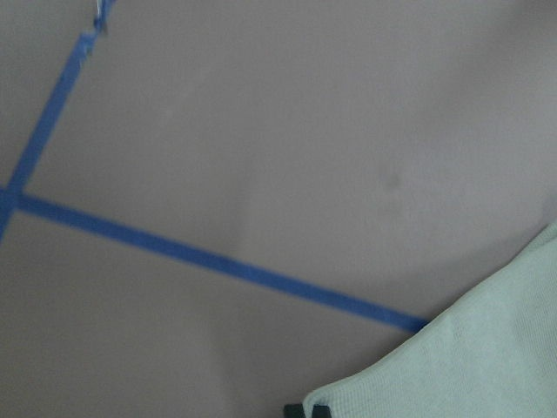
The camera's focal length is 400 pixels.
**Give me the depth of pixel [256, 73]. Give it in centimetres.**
Approximately 28.4 cm.

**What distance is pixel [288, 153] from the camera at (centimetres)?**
That's 27.2 cm.

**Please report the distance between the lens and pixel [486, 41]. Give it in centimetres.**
The camera is 33.7 cm from pixel [486, 41].

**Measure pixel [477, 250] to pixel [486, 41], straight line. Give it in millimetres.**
I'd say 182 mm.

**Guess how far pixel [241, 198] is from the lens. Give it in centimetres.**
25.7 cm, roughly.

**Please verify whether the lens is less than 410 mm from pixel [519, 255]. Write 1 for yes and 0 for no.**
1

